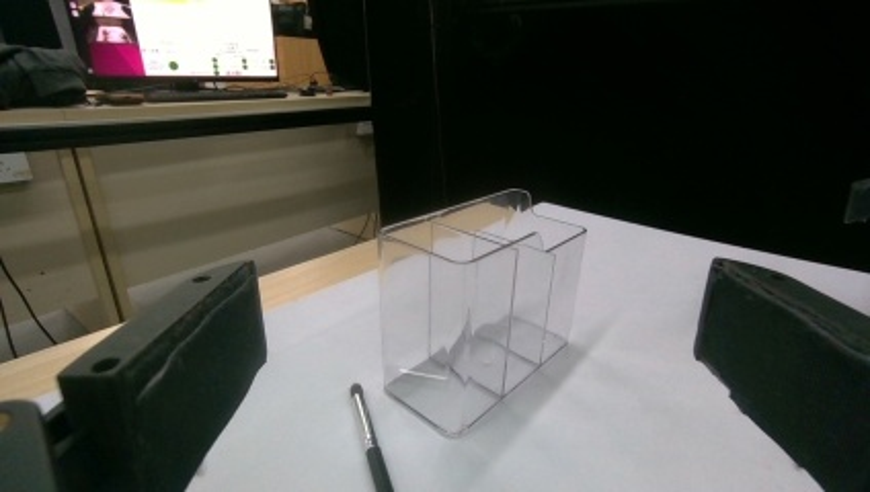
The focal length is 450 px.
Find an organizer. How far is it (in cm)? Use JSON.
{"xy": [479, 271], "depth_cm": 20.1}
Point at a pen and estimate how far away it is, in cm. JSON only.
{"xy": [372, 449], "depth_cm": 21.7}
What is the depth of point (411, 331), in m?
0.230
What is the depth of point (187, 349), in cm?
6.2
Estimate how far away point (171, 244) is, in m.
1.381
